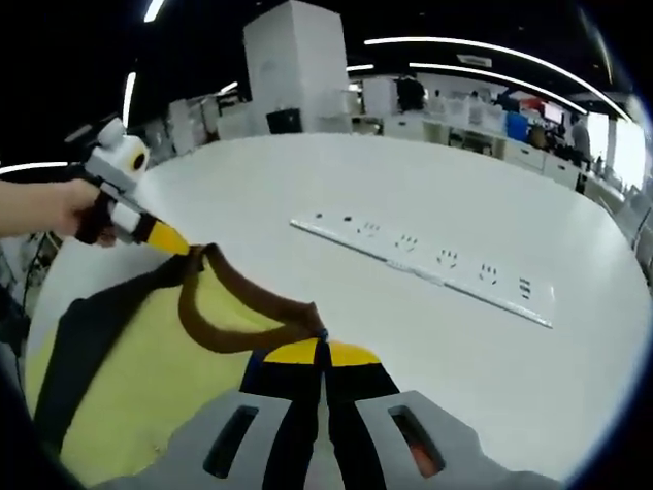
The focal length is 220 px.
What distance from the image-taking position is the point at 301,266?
0.626 ft

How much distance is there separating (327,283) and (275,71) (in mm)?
3071

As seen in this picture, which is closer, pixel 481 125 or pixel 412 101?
pixel 481 125

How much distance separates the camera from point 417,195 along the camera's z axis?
0.289 m

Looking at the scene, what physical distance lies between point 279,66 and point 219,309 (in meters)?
3.054

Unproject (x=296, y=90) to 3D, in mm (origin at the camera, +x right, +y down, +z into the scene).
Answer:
(-352, -1861, 2139)

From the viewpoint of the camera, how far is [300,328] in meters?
0.137

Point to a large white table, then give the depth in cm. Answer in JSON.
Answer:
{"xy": [461, 193], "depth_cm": 28.9}

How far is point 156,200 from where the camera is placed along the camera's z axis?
440 millimetres

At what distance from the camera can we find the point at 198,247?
20.8 cm

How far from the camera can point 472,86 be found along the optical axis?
4316mm

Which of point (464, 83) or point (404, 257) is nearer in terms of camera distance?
point (404, 257)

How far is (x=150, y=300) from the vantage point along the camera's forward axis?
0.156 m

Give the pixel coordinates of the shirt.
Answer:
(141, 379)

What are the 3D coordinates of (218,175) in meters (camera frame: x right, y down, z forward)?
(-0.281, -0.180, 0.501)

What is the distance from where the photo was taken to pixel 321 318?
0.476 feet

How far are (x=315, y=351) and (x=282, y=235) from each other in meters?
0.159

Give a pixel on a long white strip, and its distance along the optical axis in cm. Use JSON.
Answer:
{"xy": [420, 267], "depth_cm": 17.3}

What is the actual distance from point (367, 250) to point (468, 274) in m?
0.096
